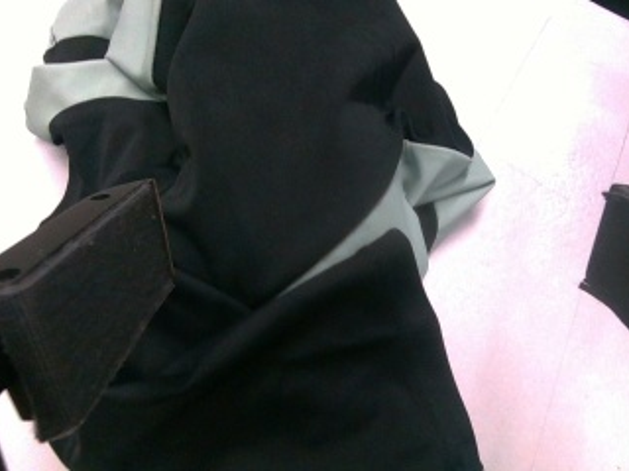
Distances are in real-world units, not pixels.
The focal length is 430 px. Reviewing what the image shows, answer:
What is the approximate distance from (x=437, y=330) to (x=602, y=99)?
28.5 cm

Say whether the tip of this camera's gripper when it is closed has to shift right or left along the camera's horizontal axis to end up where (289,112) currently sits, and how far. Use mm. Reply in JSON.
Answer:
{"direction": "left", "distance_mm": 22}

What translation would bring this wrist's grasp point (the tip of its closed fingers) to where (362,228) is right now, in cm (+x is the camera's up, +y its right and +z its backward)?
(-0.2, 0.3, -3.6)

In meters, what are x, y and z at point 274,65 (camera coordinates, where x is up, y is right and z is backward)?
(0.061, -0.014, -0.154)

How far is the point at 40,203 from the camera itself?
0.214 meters

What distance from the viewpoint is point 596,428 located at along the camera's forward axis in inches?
7.67

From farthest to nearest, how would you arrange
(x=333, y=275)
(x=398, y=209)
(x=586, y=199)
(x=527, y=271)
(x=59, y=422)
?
(x=586, y=199) > (x=527, y=271) > (x=398, y=209) > (x=333, y=275) > (x=59, y=422)

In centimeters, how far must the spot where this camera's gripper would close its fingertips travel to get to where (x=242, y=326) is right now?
4.9

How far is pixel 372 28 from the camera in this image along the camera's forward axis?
18.2cm

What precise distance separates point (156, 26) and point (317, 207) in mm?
120

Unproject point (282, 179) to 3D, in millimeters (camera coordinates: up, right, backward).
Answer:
(19, -10, -143)

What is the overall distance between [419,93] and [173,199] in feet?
0.431

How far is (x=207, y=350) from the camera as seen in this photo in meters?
0.125

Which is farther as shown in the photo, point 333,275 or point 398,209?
point 398,209

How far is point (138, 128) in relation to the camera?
18.7cm

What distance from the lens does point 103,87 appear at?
0.642 feet

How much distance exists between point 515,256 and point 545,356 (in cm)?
5.7

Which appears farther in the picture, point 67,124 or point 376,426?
point 67,124

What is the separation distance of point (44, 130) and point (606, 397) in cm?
30.4

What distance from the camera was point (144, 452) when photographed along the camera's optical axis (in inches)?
5.57

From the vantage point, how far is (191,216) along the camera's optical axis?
0.141 m

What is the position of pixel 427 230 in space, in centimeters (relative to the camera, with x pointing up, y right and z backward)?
(0.2, 5.8, -21.4)

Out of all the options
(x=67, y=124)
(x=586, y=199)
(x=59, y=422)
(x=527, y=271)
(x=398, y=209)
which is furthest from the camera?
(x=586, y=199)

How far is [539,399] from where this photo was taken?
0.198 m

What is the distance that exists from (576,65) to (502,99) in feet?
0.303

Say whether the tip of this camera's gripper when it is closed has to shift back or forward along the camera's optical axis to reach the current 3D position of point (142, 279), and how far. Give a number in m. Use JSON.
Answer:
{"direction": "back", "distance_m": 0.025}

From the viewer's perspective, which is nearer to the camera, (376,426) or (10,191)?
(376,426)
